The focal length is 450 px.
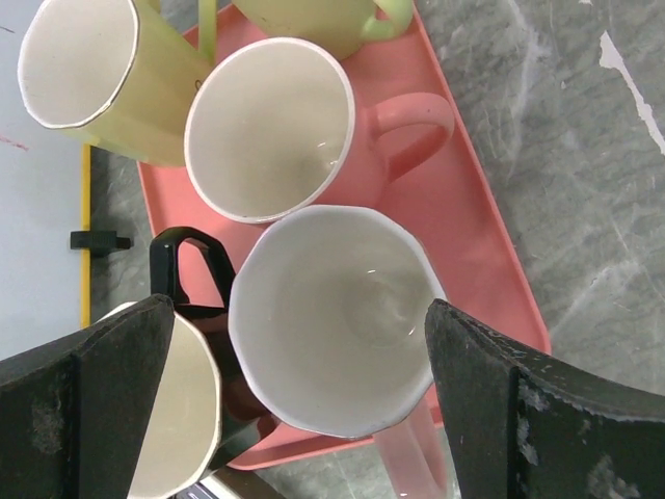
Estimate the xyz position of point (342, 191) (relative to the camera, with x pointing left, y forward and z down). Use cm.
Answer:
(-0.4, 19.9, -2.5)

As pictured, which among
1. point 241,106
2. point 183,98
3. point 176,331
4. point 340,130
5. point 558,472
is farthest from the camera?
point 340,130

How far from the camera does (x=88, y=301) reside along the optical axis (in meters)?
0.32

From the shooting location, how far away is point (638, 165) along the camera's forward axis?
0.24 m

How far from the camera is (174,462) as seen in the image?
187mm

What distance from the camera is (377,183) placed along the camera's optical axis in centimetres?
24.0

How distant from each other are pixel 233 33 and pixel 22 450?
31.3 centimetres

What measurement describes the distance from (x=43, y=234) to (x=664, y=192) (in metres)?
0.38

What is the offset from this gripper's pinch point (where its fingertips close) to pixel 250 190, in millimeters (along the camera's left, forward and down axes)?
(31, 85, -49)

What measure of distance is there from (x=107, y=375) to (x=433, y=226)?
20.1 centimetres

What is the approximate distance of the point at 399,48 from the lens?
11.09 inches

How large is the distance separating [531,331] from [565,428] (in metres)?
0.19

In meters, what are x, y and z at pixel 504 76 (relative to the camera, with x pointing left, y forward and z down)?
(-0.100, 0.264, -0.100)

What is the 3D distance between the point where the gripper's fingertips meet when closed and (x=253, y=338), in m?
0.04

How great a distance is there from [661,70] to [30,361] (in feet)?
0.98

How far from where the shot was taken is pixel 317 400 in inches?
6.62

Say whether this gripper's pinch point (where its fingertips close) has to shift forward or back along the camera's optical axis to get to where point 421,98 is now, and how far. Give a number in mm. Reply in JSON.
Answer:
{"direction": "forward", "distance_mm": 34}

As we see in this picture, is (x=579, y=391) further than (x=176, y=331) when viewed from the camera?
No

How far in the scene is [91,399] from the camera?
0.10 m

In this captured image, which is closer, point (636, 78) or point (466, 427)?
point (466, 427)

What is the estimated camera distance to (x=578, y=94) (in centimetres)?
25.0

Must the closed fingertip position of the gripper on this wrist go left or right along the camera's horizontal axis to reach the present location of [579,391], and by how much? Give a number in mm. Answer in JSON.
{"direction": "right", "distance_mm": 53}

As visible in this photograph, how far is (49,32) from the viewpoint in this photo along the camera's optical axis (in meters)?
0.24

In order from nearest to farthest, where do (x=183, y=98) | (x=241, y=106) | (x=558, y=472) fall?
(x=558, y=472) → (x=241, y=106) → (x=183, y=98)

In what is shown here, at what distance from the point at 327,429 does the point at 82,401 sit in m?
0.08

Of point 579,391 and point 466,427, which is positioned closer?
point 579,391

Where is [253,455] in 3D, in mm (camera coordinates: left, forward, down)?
(51, 282, 131)
